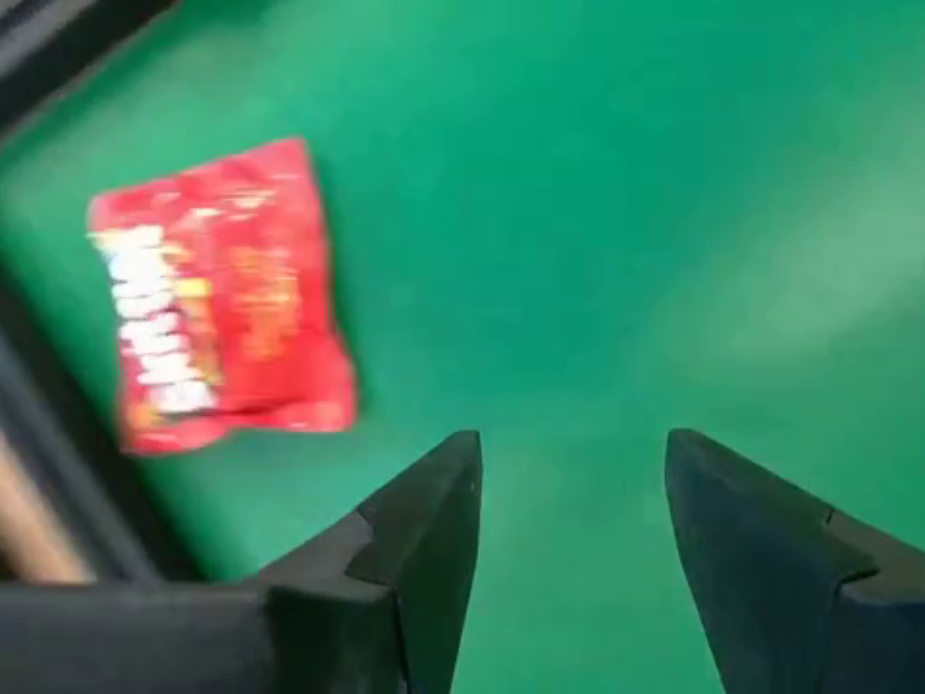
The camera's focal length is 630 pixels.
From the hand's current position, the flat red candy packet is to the left.
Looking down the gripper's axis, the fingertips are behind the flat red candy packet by 2.8 inches.
